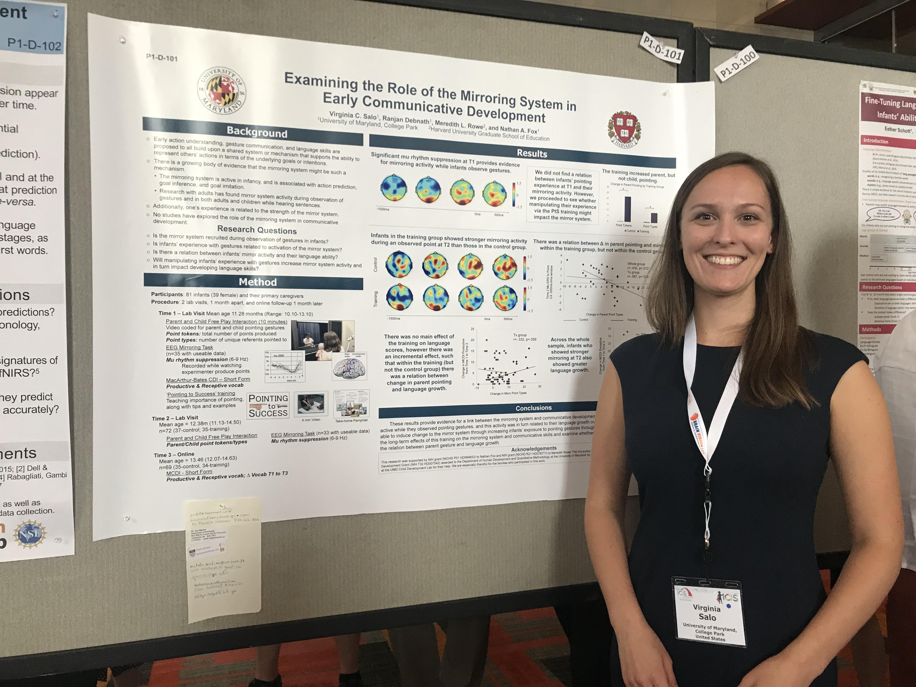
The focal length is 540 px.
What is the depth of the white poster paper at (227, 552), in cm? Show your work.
Endpoints: (222, 499), (225, 615)
True size ≈ 21.5 cm
Size in the image = √((225 - 222)² + (615 - 499)²) = 116 px
Distance = focal length × true size / size in the image = 540 × 21.5 / 116 = 100.1 cm
